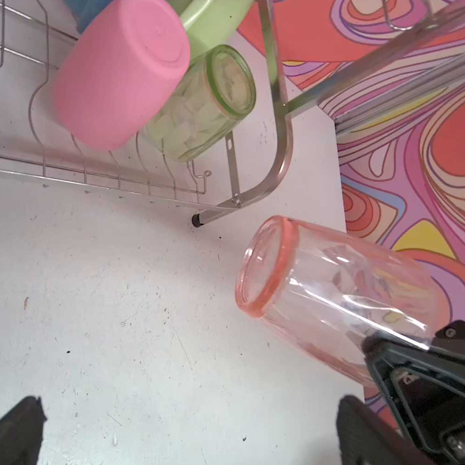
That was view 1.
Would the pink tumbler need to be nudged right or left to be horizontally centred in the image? Right
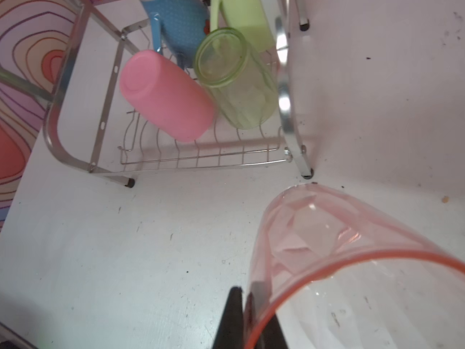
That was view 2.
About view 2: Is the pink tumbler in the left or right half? Left
